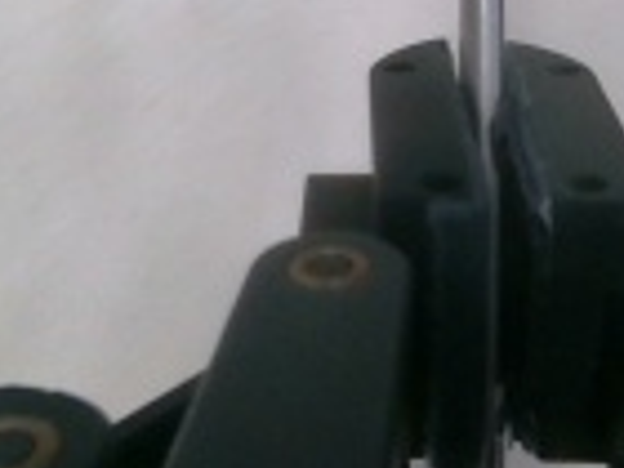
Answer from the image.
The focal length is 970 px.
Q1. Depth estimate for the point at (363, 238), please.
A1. Approx. 0.085 m

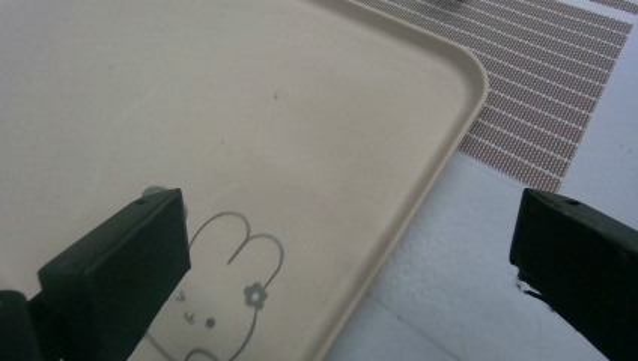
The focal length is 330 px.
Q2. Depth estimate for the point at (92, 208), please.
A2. Approx. 0.181 m

